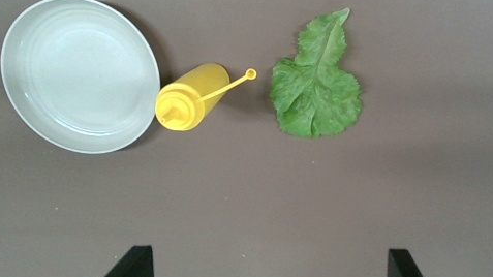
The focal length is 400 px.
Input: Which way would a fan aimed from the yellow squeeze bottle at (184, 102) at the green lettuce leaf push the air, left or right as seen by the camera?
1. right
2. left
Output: 1
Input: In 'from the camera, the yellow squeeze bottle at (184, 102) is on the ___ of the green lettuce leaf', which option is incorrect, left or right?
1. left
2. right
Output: 2
